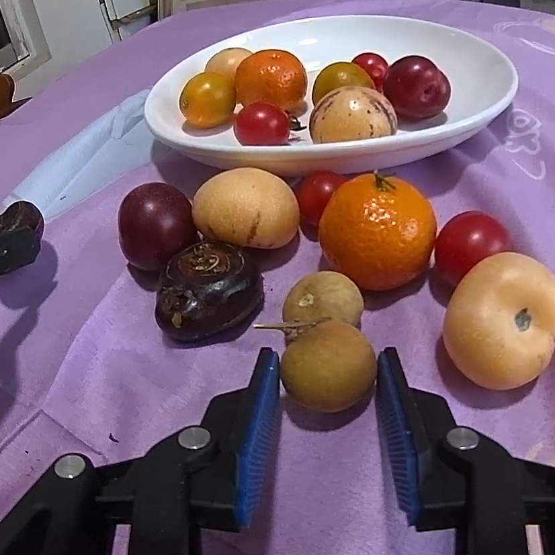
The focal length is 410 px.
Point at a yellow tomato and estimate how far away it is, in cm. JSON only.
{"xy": [207, 100], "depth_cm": 24.3}
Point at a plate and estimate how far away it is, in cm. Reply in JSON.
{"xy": [484, 78], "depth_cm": 25.7}
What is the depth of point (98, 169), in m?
0.27
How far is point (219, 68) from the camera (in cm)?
27.4
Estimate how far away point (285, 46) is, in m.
0.34
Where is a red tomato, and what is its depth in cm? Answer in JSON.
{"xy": [472, 236], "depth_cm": 14.6}
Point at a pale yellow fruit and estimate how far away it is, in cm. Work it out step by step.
Pixel: (244, 206)
Endpoints: (192, 201), (298, 212)
Size in pixels = √((298 - 192)² + (212 - 201)²) = 107 px
Real size ≈ 4.6 cm
Depth = focal length × real size / size in pixels = 410 × 4.6 / 107 = 17.6 cm
